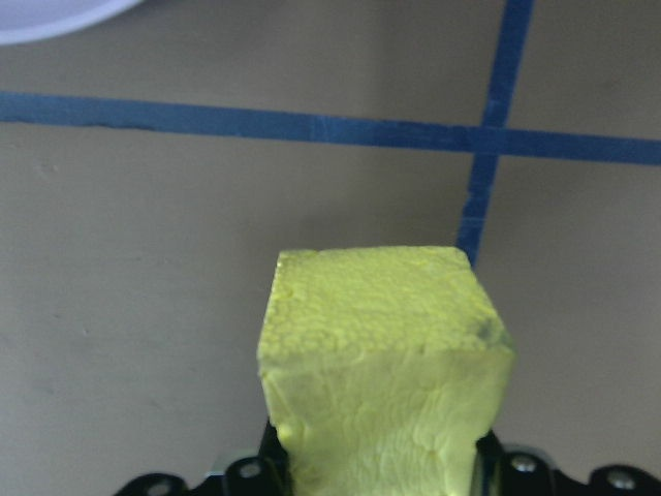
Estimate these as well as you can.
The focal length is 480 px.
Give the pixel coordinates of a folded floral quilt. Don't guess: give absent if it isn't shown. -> absent
How much distance separates the camera from the yellow block at <383, 361> (cm)? Don't guess: give absent if it isn't shown. -> approximately 11.3 cm
